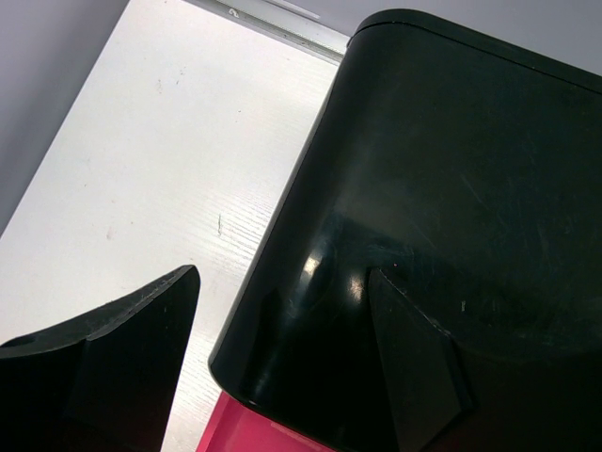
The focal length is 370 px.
closer one? the spot at pixel (30,88) / the spot at pixel (138,349) Answer: the spot at pixel (138,349)
Can you tell me which is farther away, the spot at pixel (134,177) or the spot at pixel (475,179)? Answer: the spot at pixel (134,177)
What's the depth to the spot at pixel (151,350)? Answer: 10.3 cm
Measure how far the spot at pixel (475,179) and the spot at pixel (30,88) are from each other. Answer: 42.7 cm
Less than 20 cm from the camera: is that where the spot at pixel (578,314) is? Reply YES or NO. Answer: YES
Please report the distance between the lens and the spot at pixel (163,424). Answer: 11.3 cm
Can you estimate how far the spot at pixel (151,350) is from the spot at pixel (163,424)? Answer: 2.8 cm
